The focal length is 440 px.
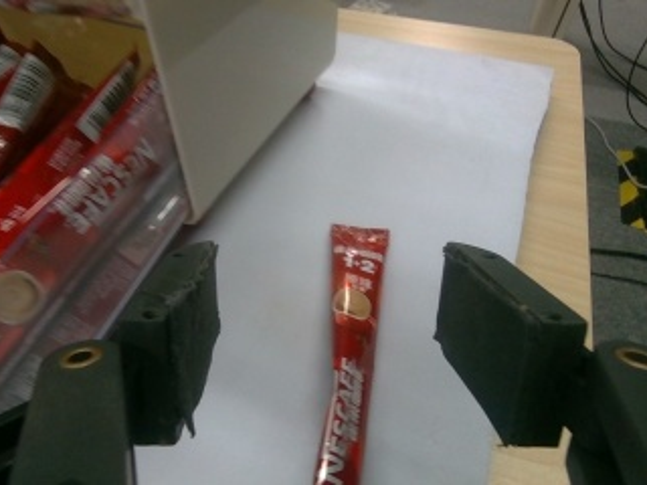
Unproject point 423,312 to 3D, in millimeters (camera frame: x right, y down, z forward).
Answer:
(41, 29, 184)

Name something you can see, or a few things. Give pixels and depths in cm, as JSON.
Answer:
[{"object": "loose red foil stick sachet", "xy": [354, 354], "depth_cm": 15.2}]

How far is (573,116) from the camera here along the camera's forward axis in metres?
0.31

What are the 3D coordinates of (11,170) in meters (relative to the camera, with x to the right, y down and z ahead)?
(-0.107, -0.025, 0.142)

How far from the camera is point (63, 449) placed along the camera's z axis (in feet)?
0.15

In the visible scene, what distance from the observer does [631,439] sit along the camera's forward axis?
0.182 ft

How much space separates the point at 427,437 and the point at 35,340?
0.13m

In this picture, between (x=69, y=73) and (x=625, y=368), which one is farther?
(x=69, y=73)

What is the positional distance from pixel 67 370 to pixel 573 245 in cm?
23.8

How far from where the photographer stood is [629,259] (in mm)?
1062

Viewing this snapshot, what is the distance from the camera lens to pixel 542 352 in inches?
2.84

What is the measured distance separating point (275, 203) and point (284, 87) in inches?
2.33

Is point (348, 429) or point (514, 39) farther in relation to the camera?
point (514, 39)

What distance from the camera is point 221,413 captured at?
153mm

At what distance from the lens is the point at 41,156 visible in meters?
0.14

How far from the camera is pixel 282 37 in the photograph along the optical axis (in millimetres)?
202

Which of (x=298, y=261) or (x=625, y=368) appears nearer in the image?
(x=625, y=368)

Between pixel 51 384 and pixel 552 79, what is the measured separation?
376 millimetres
